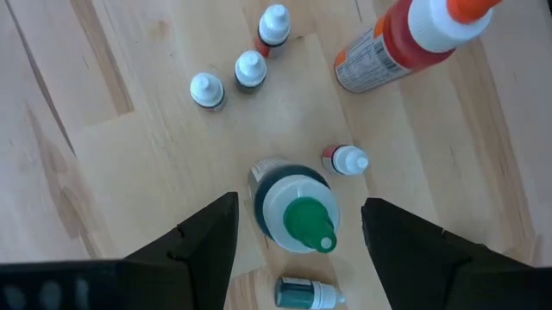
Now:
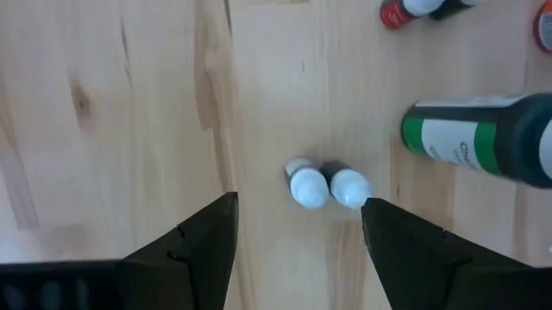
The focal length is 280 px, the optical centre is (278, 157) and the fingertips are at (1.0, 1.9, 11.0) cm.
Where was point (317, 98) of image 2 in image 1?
[166, 184]
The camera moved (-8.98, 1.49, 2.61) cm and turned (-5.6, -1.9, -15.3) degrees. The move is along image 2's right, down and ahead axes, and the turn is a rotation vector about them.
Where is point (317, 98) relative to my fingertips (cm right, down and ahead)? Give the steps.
Same point in image 1: (166, 184)
Lens distortion: small
Without the rotation = (166, 184) rotated by (5.6, 1.9, 15.3) degrees = (177, 128)
Disparity in x = 177 - 317 = -140 px
Pixels from centre = 177 - 278 = -101 px
Depth = (focal length * move right - pixels from centre * move ahead) / disparity = (280 * (-8.98) - (-101) * 2.61) / (-140) = (-2514.4 - (-263.61)) / (-140) = -2250.79 / (-140) = 16.1 cm
Right of the camera = (x - centre x) * depth / focal length = (317 - 278) * 16.1 / 280 = 2.2 cm
Down from the camera = (y - centre y) * depth / focal length = (98 - 157) * 16.1 / 280 = -3.4 cm
From the fingertips = (right, down, depth) - fingertips = (2.2, -3.4, 16.1) - (1.0, 1.9, 11.0) = (1.2, -5.3, 5.1) cm
If I closed now, would that point be between the fingertips? no
